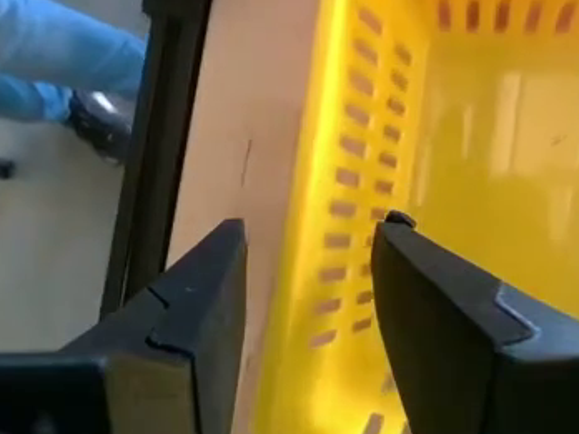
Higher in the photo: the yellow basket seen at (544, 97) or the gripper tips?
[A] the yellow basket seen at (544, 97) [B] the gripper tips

[A] the yellow basket seen at (544, 97)

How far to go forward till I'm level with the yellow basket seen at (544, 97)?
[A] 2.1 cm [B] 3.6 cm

[B] 3.6 cm

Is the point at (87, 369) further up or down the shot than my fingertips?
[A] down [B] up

[A] down

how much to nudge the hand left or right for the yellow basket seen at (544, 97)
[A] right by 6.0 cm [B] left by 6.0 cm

[A] right by 6.0 cm

